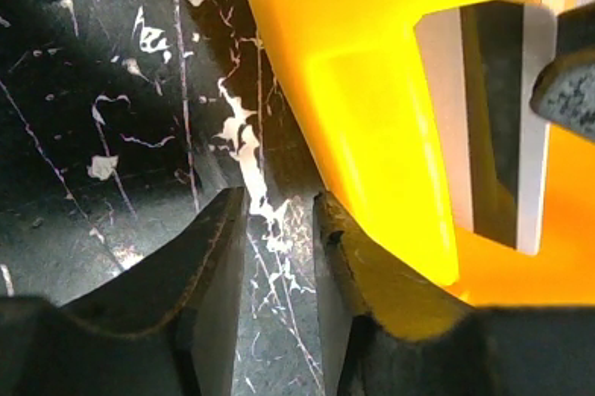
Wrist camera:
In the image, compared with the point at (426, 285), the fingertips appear higher.
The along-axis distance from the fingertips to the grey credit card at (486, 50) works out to 1 cm.
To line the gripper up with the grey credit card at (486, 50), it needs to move 4 cm to the right.
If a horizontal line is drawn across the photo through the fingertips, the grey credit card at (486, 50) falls above it.
